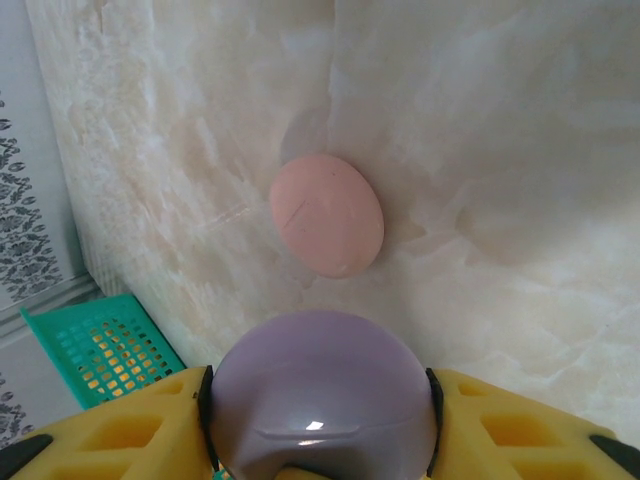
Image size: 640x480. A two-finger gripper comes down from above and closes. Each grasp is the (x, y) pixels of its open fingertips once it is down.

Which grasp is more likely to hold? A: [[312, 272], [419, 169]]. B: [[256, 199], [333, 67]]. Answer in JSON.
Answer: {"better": "A", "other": "slips"}

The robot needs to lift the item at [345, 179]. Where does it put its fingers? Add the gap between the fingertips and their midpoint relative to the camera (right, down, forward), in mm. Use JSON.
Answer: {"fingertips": [[290, 130], [384, 289]], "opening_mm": 72, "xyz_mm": [7, -13, 153]}

